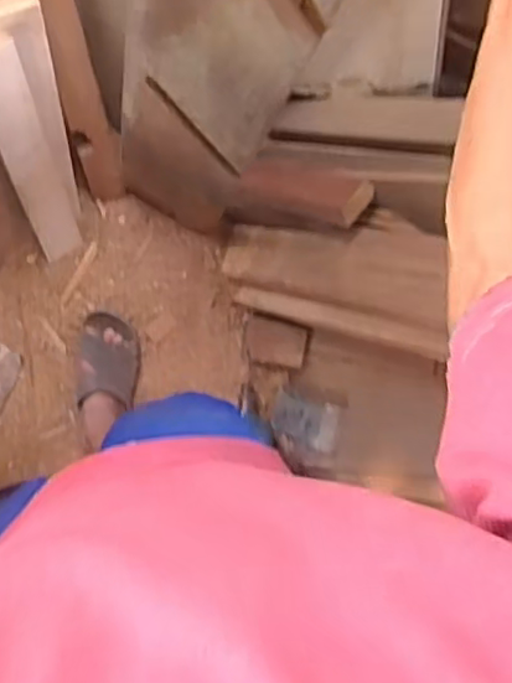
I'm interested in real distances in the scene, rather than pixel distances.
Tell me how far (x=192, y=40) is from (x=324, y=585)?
1.959 ft

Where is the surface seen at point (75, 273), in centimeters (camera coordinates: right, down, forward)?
(-33.0, -12.5, 131.9)

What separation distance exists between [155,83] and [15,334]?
0.63m

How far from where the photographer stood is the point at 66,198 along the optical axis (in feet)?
3.90

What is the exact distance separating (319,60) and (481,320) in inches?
37.63

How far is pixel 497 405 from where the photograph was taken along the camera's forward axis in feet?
1.17

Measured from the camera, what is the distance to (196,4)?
0.69 meters

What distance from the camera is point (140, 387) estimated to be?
1.40 m

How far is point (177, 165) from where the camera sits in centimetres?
110.2

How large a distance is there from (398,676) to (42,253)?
1.15 metres

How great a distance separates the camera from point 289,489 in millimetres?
411

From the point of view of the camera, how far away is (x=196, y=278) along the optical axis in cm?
138.6

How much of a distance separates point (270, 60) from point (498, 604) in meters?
0.60

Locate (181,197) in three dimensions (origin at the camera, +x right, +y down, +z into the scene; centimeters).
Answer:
(-12.8, -24.5, 124.1)

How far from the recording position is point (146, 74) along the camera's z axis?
860mm

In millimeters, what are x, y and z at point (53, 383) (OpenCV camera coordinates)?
(-378, 77, 1362)

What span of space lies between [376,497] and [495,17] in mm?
271

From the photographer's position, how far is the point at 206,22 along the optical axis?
71.1 cm
